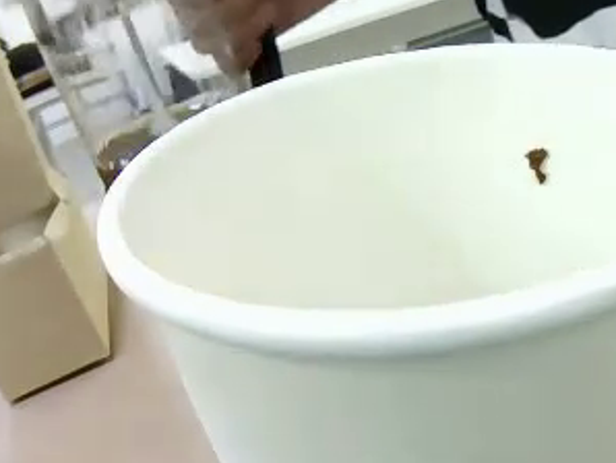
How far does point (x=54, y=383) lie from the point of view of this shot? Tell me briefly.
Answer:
Looks like 482 mm.
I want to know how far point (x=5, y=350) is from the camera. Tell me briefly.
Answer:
Estimated at 463 mm.
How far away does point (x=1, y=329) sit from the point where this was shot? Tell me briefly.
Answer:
That's 457 mm.
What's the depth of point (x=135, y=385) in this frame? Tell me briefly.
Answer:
Somewhere near 445 mm.
